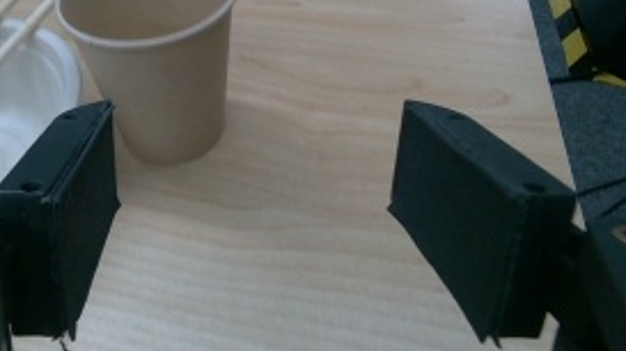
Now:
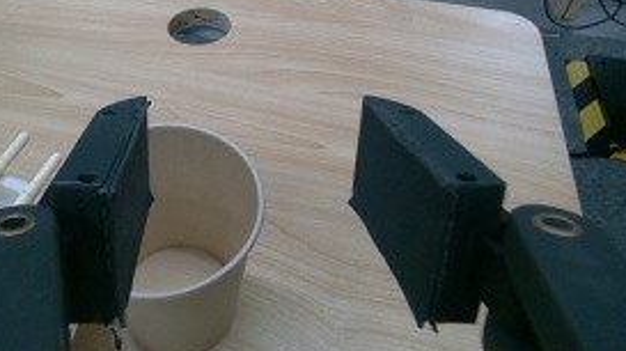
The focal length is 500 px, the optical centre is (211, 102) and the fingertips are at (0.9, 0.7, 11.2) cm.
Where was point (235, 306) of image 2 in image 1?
[223, 120]
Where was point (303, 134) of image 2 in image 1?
out of view
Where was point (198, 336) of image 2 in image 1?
[188, 139]
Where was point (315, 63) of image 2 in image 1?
out of view
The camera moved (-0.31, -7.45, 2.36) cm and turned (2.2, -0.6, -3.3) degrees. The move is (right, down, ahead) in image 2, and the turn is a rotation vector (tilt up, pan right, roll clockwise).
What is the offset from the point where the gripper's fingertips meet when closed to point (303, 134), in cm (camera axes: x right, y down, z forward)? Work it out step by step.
Same point in image 1: out of view, so can't triangulate
Depth ≈ 31.0 cm
Right of the camera = (x - centre x) · depth / focal length = (303 - 211) · 31.0 / 500 = 5.7 cm
Down from the camera = (y - centre y) · depth / focal length = (134 - 102) · 31.0 / 500 = 2.0 cm
Offset = (right, down, depth) - fingertips = (5.7, 2.0, 31.0) - (0.9, 0.7, 11.2) = (4.8, 1.3, 19.8) cm
Between the fingers? no
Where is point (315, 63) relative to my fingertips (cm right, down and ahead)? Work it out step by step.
Same point in image 1: out of view, so can't triangulate
Depth ≈ 35.9 cm
Right of the camera = (x - centre x) · depth / focal length = (315 - 211) · 35.9 / 500 = 7.5 cm
Down from the camera = (y - centre y) · depth / focal length = (63 - 102) · 35.9 / 500 = -2.8 cm
Offset = (right, down, depth) - fingertips = (7.5, -2.8, 35.9) - (0.9, 0.7, 11.2) = (6.6, -3.5, 24.7) cm
Between the fingers? no
